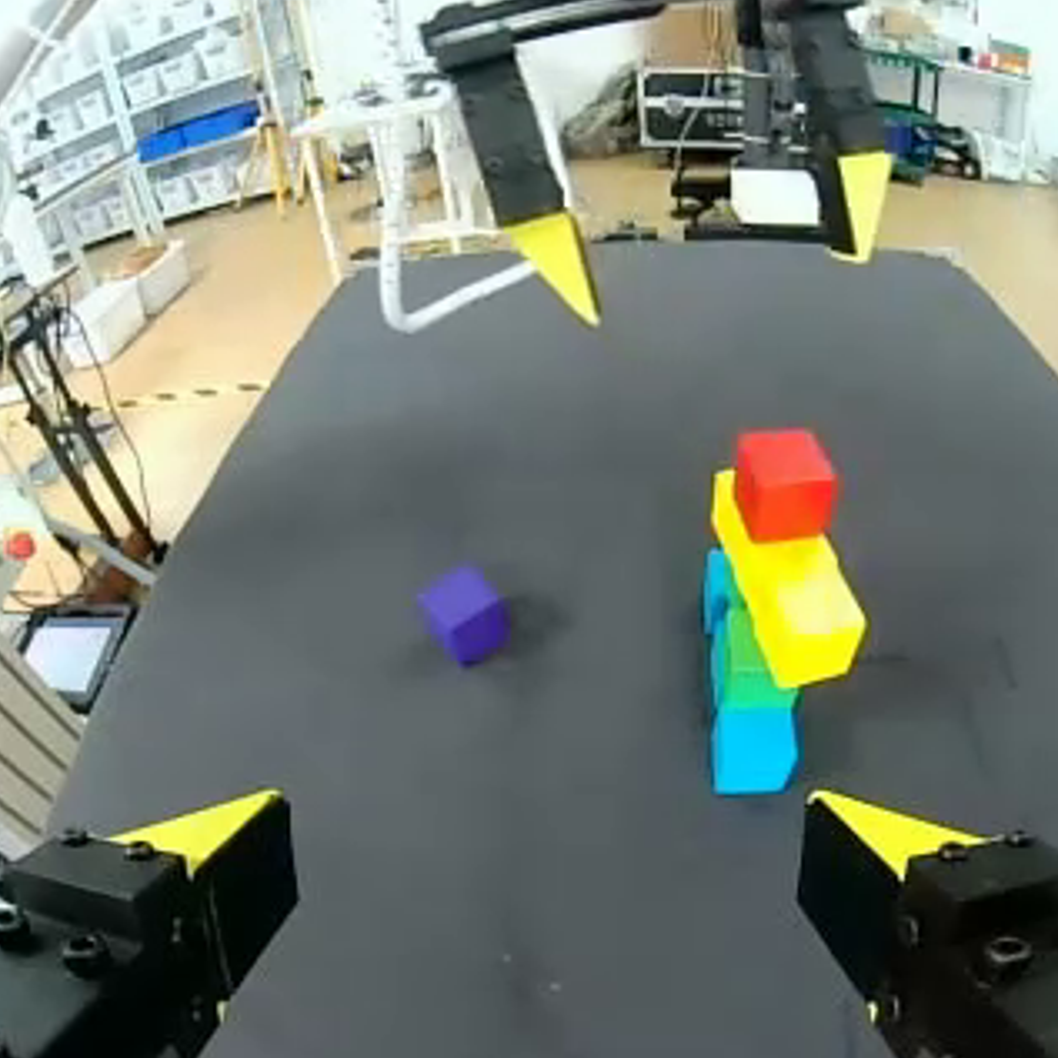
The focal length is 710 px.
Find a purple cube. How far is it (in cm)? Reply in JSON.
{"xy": [468, 612], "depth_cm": 32.9}
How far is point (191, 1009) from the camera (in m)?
0.064
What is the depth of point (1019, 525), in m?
0.377
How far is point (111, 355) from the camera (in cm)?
238.7
